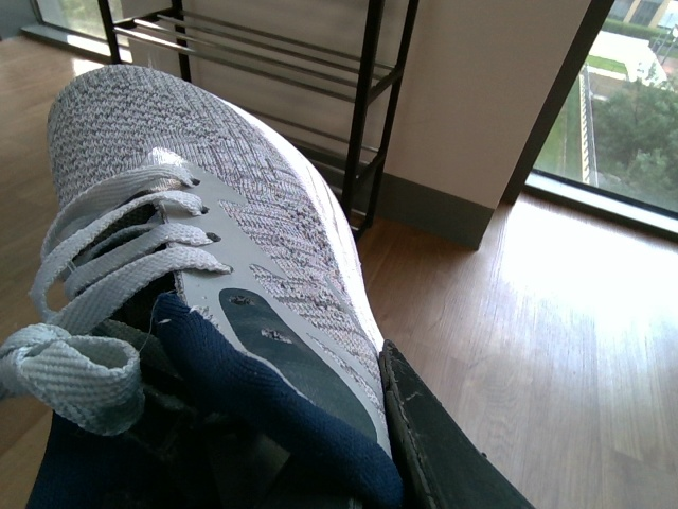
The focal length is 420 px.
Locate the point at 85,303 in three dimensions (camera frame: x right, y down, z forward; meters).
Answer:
(-0.051, 0.009, 0.084)

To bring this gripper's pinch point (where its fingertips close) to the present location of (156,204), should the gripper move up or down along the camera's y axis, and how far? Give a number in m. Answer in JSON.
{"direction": "up", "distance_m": 0.037}

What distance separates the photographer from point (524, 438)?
2.188 feet

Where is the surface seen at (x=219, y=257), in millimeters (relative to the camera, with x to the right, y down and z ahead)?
(-26, -1, 93)

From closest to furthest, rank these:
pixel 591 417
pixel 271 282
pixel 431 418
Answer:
pixel 431 418, pixel 271 282, pixel 591 417

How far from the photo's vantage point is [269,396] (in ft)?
0.198

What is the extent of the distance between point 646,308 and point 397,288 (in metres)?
0.558

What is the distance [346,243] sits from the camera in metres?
0.139

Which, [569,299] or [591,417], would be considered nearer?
[591,417]

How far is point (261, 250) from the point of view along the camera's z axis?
0.104 metres

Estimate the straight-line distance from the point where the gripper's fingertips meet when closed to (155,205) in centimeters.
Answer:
6.7

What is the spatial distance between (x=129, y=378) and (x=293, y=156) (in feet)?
0.348

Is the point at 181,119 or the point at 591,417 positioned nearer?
the point at 181,119

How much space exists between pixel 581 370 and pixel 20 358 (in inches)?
34.70

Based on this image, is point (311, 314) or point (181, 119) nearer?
point (311, 314)

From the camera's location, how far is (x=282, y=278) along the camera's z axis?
0.316 ft

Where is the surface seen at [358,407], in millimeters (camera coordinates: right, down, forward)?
(3, 25, 70)

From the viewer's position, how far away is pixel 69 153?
5.97 inches

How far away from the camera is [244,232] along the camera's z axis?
10.8 centimetres

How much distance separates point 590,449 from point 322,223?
0.743m

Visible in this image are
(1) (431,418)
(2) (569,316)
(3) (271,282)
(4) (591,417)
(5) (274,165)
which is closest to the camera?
(1) (431,418)

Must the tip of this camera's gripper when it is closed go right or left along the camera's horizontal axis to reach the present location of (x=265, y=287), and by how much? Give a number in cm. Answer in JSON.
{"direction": "left", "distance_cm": 2.4}

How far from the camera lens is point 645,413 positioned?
72.6cm

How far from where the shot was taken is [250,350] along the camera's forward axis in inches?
2.65

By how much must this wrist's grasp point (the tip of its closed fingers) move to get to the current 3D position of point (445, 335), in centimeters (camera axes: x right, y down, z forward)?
(18.9, 11.8, 68.2)

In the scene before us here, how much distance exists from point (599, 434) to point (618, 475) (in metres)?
0.063
